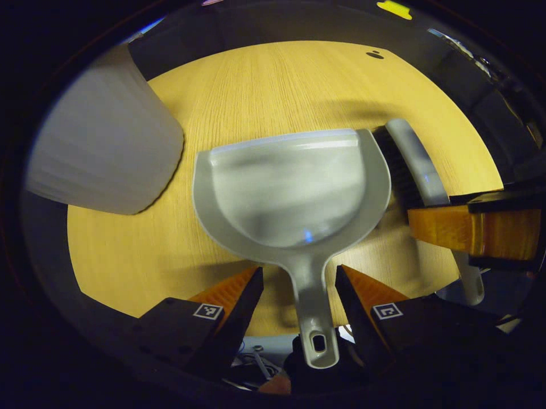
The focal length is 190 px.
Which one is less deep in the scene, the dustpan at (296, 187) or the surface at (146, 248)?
the dustpan at (296, 187)

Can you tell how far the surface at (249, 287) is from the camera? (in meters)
0.111 meters

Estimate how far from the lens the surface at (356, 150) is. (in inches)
6.4 inches

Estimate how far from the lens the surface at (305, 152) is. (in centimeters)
16.9 centimeters

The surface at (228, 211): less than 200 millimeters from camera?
yes

